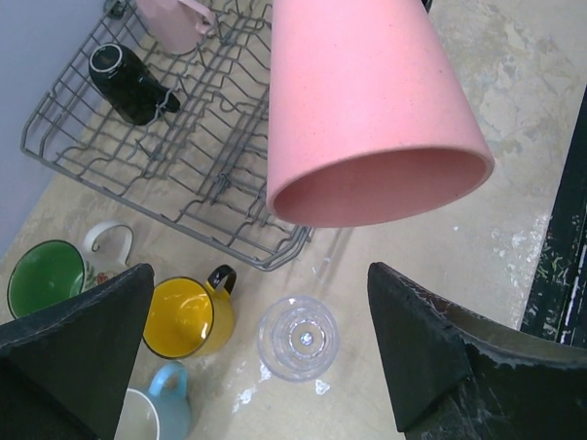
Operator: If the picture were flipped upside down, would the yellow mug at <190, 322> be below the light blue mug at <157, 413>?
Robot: Yes
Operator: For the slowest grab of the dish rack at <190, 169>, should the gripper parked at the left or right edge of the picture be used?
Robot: Right
